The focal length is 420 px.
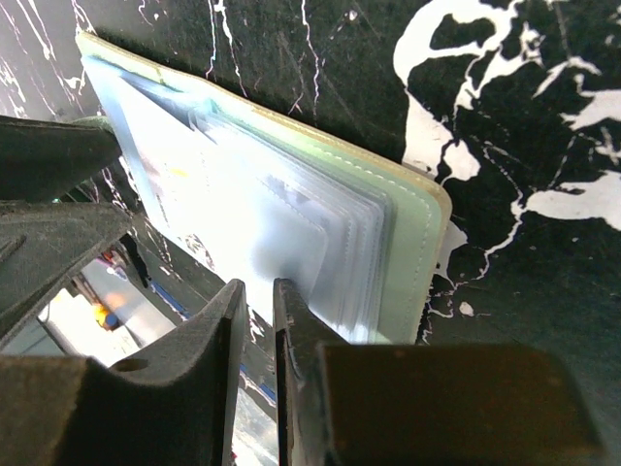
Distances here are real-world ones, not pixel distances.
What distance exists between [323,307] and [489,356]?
0.109m

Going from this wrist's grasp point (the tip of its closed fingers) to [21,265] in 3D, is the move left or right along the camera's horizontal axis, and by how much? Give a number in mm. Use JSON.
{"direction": "left", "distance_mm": 84}

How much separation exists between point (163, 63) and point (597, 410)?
0.516 ft

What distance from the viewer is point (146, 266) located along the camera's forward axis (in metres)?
0.351

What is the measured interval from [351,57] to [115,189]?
22.2 cm

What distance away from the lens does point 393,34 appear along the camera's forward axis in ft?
0.263

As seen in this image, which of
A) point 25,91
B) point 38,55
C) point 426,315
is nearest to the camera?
point 426,315

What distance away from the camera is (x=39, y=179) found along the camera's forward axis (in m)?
0.183

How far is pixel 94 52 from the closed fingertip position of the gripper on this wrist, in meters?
0.113

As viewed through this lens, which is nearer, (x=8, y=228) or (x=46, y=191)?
(x=8, y=228)

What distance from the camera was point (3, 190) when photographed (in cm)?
18.0

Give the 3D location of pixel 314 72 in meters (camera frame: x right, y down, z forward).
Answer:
(0.001, -0.037, 0.098)

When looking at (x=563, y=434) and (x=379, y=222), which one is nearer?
(x=563, y=434)

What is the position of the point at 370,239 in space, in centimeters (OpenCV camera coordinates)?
(1.5, 0.2, 11.0)

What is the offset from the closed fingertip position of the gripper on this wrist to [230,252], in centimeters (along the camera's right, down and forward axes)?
(-1.4, -1.1, 2.2)

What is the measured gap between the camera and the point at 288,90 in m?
0.107

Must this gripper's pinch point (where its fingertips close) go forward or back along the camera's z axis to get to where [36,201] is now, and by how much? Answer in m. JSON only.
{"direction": "forward", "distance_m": 0.041}

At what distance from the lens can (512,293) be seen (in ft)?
0.324

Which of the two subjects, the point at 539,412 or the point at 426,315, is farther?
the point at 426,315

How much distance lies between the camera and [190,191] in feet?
0.535

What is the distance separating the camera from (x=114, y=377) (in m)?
0.039

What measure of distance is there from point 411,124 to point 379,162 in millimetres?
12

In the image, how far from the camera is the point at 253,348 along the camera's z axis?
26.8cm

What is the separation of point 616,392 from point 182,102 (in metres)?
0.138

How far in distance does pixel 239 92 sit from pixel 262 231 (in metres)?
0.046

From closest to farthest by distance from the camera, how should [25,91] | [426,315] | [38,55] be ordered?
[426,315] < [38,55] < [25,91]

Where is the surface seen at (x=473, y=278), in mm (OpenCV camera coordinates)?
(39, 11, 104)
